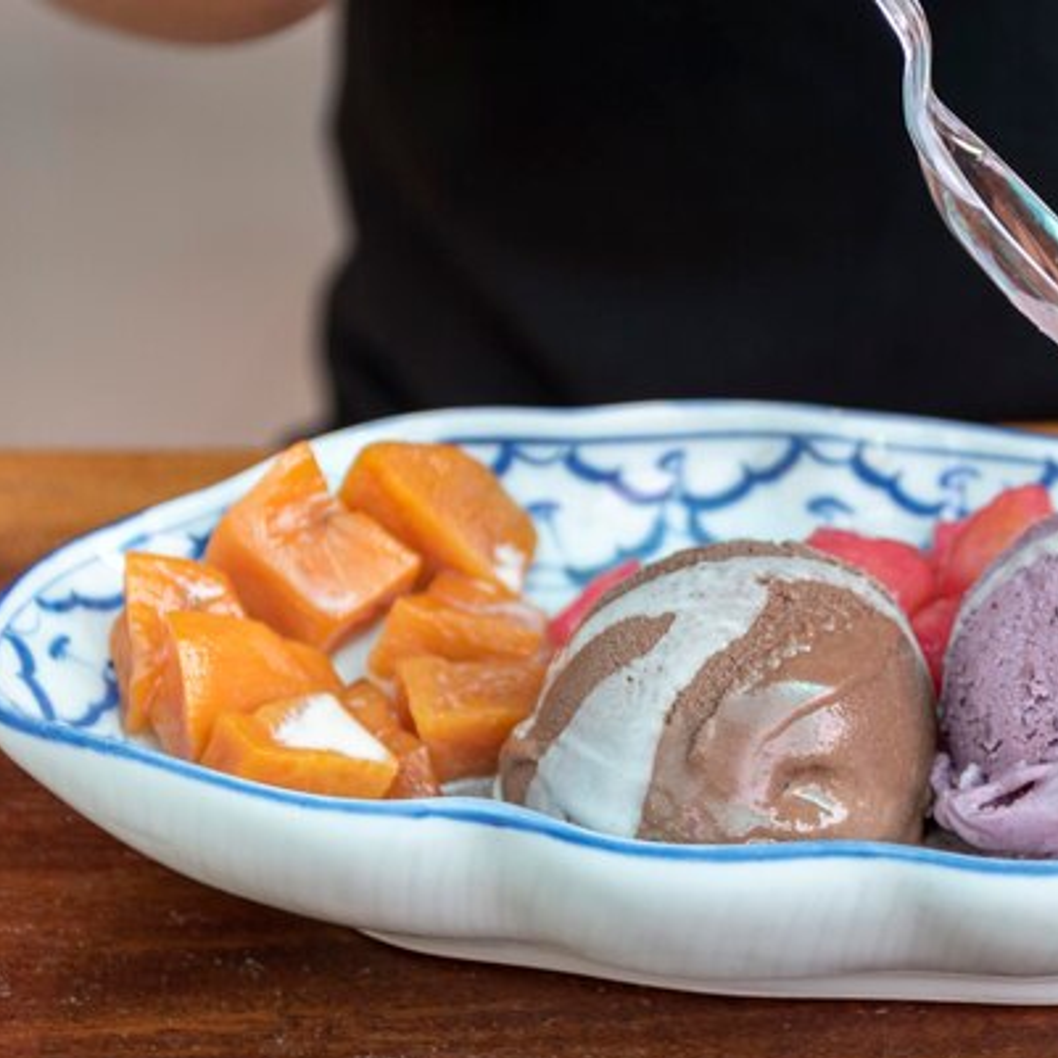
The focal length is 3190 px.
Let me know the depth of the point at x=639, y=188.
Answer:
52.6 cm
Is the diced papaya at pixel x=310, y=555 nearer than 85 cm to the camera or not?
Answer:
yes
Range to the chocolate and vanilla swirl scoop at pixel x=732, y=705?
Answer:
39.2 cm
Does the point at x=700, y=605 sit beyond the 20 cm mark from the camera?
Answer:
yes
From this vantage point, how far off is the point at x=436, y=523?
Answer:
45.8 cm
For this image, determine the depth of the point at x=478, y=579.
Answer:
46.0 cm
